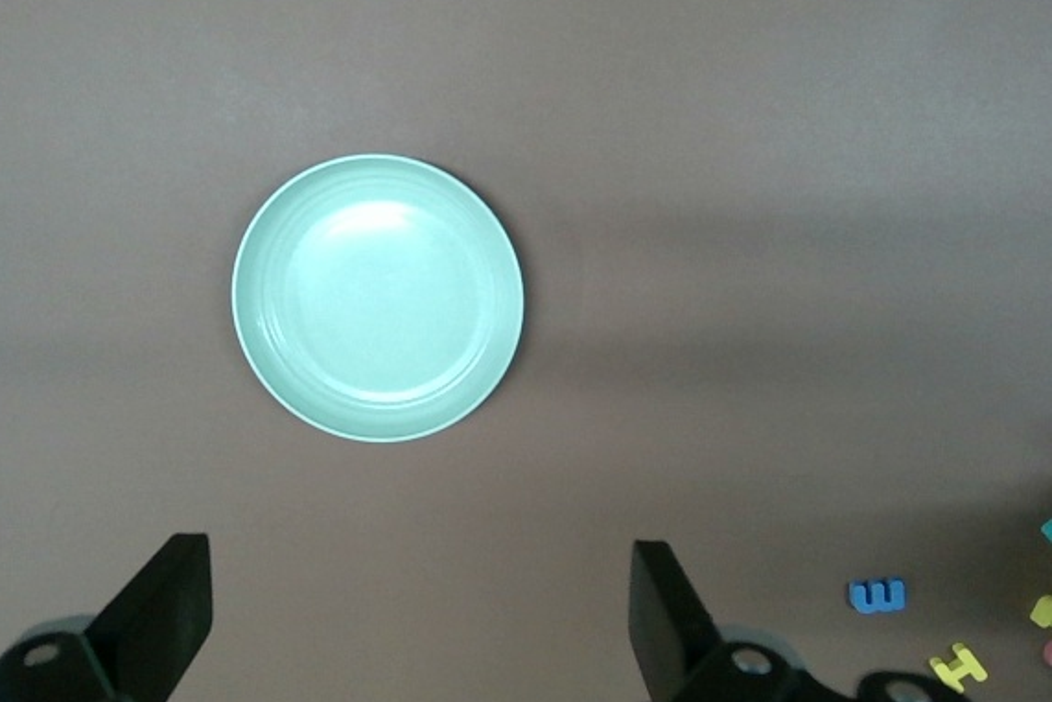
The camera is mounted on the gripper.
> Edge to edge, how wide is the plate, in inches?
7.8 inches.
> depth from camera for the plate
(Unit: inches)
19.9 inches.
